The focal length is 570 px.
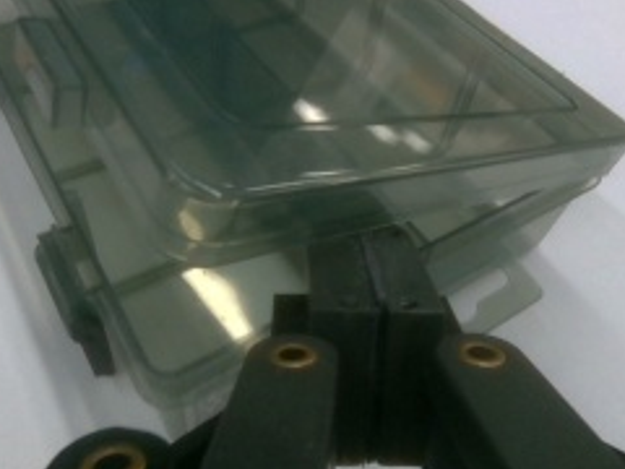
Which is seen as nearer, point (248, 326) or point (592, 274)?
point (248, 326)

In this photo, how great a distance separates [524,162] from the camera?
0.121m

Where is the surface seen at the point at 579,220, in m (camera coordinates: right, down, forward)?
(0.090, -0.005, 0.192)

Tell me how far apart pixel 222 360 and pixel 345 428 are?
0.067 feet

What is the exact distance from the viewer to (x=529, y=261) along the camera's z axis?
0.179 metres

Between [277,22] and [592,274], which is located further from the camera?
[277,22]

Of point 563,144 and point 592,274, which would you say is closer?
point 563,144

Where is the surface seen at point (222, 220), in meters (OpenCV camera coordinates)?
(-0.013, -0.002, 0.082)

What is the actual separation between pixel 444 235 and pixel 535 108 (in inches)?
2.82

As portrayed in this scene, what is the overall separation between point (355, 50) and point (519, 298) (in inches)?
5.54

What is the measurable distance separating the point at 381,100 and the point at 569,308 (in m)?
0.096

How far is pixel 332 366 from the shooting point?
0.069 meters

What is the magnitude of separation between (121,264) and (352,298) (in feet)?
0.321

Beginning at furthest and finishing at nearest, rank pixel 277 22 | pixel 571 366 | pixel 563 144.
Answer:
pixel 277 22 > pixel 571 366 > pixel 563 144

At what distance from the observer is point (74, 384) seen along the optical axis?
0.138 m

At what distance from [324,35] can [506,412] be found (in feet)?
0.644

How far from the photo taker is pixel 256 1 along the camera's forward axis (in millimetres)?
242

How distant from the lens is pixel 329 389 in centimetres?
6.5

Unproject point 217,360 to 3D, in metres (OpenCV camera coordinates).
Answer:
(-0.014, 0.019, 0.084)

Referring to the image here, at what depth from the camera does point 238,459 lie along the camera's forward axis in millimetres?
54

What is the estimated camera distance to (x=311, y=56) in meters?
0.222

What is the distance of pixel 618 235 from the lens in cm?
19.0

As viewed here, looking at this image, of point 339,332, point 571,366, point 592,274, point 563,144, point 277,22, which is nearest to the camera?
point 339,332
